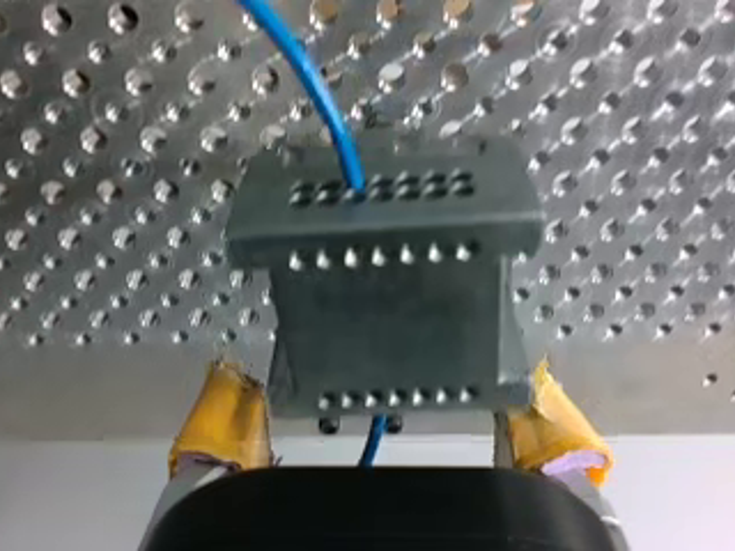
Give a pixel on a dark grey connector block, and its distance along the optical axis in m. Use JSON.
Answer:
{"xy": [389, 285], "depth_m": 0.107}

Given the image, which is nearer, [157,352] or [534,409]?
[534,409]

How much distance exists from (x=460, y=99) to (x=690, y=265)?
114 mm

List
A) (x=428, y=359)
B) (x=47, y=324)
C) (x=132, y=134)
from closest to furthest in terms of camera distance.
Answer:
(x=428, y=359)
(x=132, y=134)
(x=47, y=324)

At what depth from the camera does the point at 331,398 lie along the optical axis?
0.12 meters

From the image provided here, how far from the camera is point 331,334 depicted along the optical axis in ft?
0.38

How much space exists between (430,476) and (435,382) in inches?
1.12

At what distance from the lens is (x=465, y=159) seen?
4.30 inches

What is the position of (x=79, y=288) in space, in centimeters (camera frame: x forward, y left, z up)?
(27.4, 11.3, -0.5)

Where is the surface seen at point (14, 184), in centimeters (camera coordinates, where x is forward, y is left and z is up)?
(24.6, 12.4, 3.2)

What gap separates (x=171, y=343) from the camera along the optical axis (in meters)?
0.29

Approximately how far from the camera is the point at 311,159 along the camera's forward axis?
116 millimetres

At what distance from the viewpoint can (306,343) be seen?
0.12m

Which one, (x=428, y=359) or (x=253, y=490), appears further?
(x=428, y=359)

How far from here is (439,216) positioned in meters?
0.10

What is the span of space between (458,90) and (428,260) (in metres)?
0.13

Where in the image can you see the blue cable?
[313,79]

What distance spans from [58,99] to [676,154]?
205 millimetres

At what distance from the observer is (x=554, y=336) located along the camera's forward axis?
0.941ft
